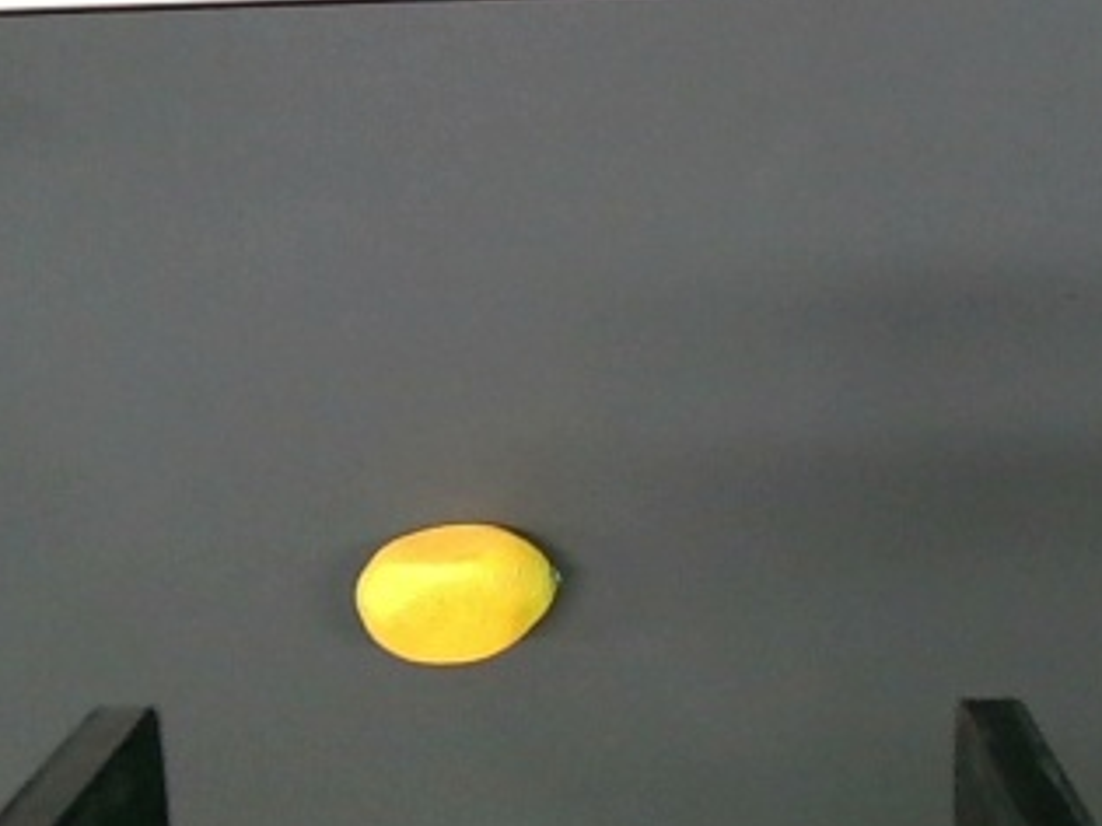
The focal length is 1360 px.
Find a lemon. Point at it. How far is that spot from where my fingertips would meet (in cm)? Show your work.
Where the fingertips would meet: pixel (549, 708), depth ≈ 16.3 cm
Lemon: pixel (453, 589), depth ≈ 56.1 cm
Forward = object depth - fingertip depth = 56.1 - 16.3 = 39.8 cm
Right of the fingertips ≈ -6.9 cm
Down from the fingertips ≈ 7.8 cm
Total distance = √(forward² + right² + down²) = √(39.8² + (-6.9)² + 7.8²) = 41.1 cm
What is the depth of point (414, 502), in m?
0.594
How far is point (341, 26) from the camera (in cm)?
54.4
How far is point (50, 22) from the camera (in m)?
0.547
